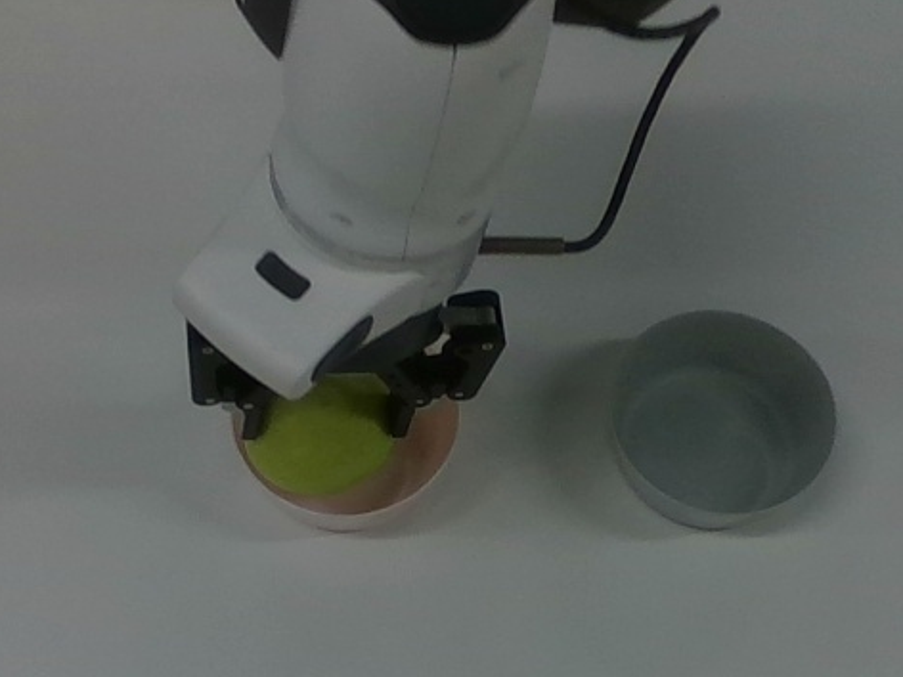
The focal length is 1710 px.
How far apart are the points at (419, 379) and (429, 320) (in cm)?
9.3
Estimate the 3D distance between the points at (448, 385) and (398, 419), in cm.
3.8
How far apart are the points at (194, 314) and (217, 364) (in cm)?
11.7
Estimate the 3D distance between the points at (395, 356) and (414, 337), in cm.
1.3
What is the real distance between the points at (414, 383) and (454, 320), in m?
0.040
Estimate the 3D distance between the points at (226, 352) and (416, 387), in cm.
16.8
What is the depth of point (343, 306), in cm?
62.4
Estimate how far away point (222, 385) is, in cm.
77.8
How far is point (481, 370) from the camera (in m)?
0.774
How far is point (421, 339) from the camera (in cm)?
71.2
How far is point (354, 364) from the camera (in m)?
0.703
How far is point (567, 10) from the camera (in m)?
0.633
